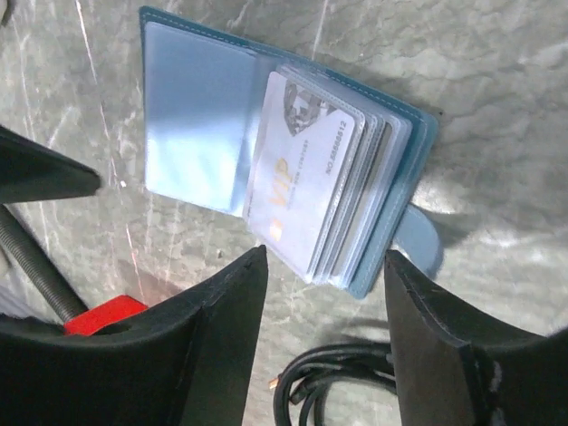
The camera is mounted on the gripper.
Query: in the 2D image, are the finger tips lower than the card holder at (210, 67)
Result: Yes
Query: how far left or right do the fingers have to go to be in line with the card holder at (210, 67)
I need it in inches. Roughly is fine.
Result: 2 to the left
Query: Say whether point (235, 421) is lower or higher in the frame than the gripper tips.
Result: Lower
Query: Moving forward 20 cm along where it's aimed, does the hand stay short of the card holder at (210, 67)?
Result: No
